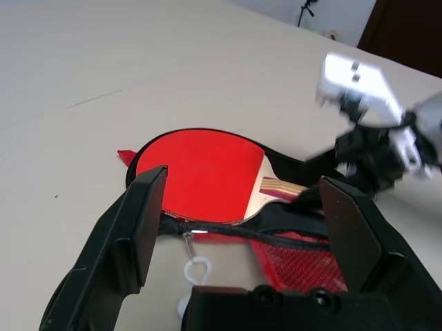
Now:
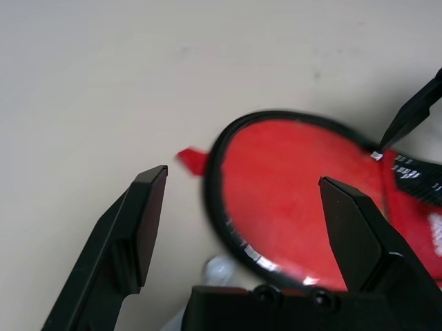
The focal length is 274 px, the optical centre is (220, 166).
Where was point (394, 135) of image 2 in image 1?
moved
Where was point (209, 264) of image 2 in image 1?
hidden
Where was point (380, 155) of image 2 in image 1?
moved
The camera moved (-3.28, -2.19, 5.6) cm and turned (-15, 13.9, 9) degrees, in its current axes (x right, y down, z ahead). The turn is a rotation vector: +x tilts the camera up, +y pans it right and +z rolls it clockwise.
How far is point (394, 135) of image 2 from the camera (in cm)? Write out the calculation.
In image 1: it moved, so can't triangulate
Depth: about 23.7 cm
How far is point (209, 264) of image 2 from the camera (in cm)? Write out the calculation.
In image 1: hidden, so can't triangulate
Depth: about 20.9 cm
